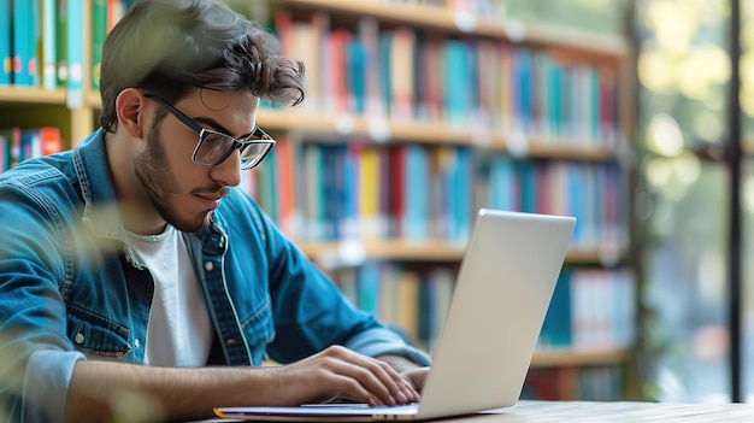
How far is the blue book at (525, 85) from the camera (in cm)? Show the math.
Edge pixels: (524, 49), (523, 130)
Actual size ≈ 27.9 cm
Size in the image = √((524 − 523)² + (130 − 49)²) = 81 px
Focal length ≈ 1060 px
Distance = focal length × actual size / size in the image = 1060 × 27.9 / 81 = 365.1 cm
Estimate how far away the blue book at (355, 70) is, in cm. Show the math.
Edge pixels: (356, 36), (356, 113)
Actual size ≈ 22.2 cm
Size in the image = 113 − 36 = 77 px
Distance = focal length × actual size / size in the image = 1060 × 22.2 / 77 = 305.6 cm
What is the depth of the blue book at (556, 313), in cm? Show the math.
Edge pixels: (563, 268), (563, 346)
Actual size ≈ 27.1 cm
Size in the image = 346 − 268 = 78 px
Distance = focal length × actual size / size in the image = 1060 × 27.1 / 78 = 368.3 cm
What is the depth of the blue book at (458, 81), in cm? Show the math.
Edge pixels: (454, 40), (457, 123)
Actual size ≈ 26.4 cm
Size in the image = √((457 − 454)² + (123 − 40)²) = 83 px
Distance = focal length × actual size / size in the image = 1060 × 26.4 / 83 = 337.2 cm
